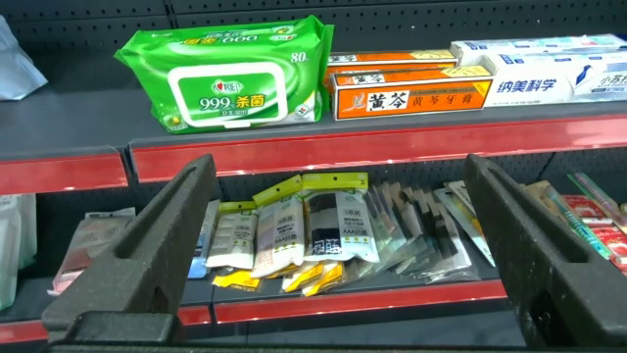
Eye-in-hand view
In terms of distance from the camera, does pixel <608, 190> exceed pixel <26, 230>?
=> Yes.
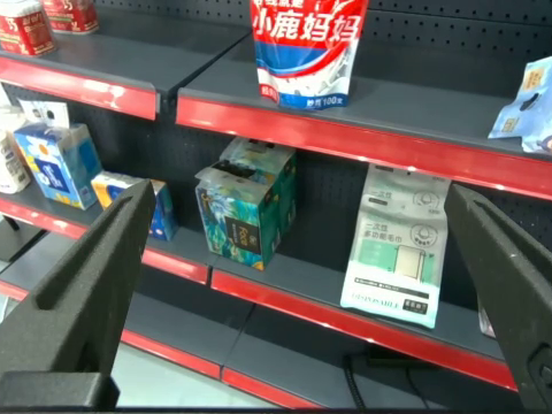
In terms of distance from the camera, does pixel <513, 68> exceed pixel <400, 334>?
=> No.
